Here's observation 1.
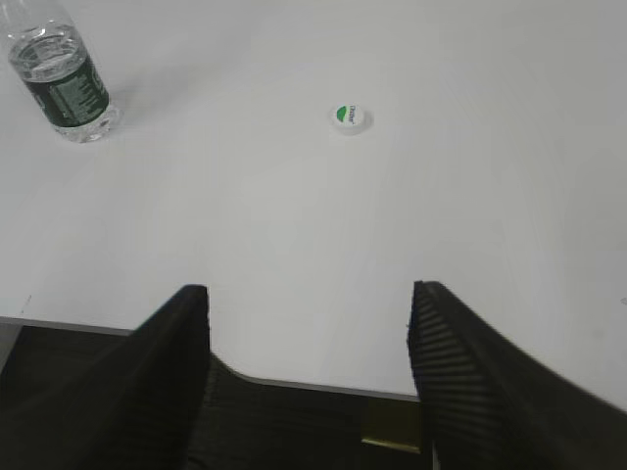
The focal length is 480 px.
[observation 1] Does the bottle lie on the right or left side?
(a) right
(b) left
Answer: b
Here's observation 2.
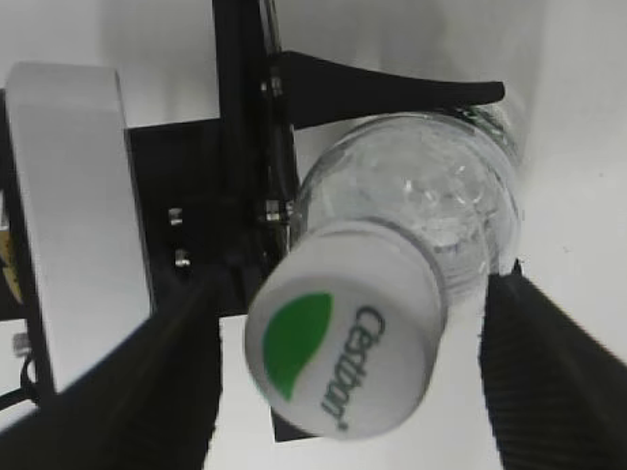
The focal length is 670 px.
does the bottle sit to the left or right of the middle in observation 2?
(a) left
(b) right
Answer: b
